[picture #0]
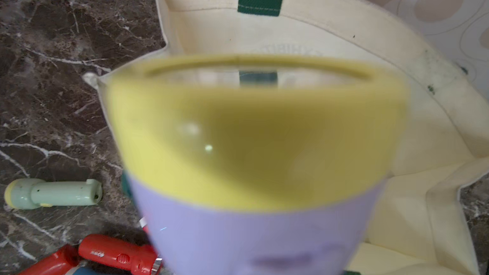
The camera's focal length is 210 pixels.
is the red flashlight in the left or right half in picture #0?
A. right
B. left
B
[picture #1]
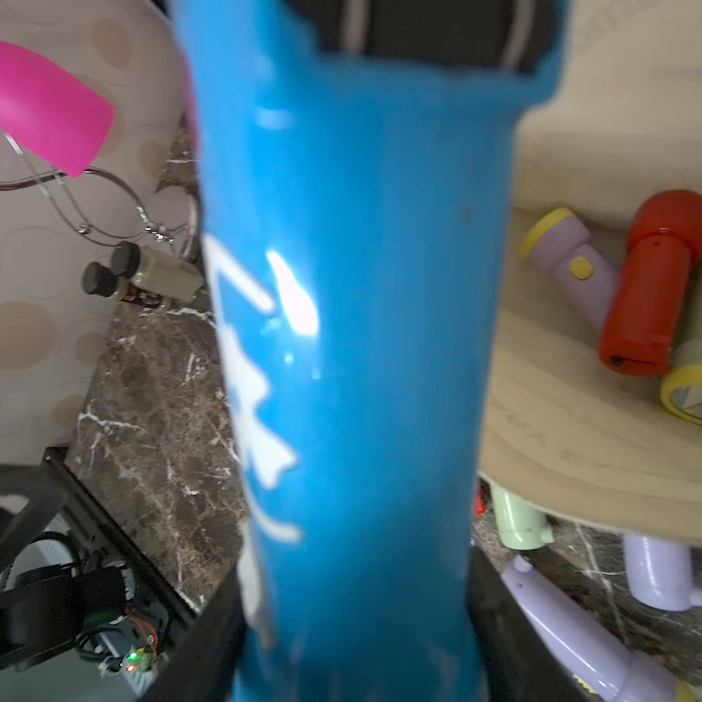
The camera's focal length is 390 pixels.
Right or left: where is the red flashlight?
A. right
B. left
A
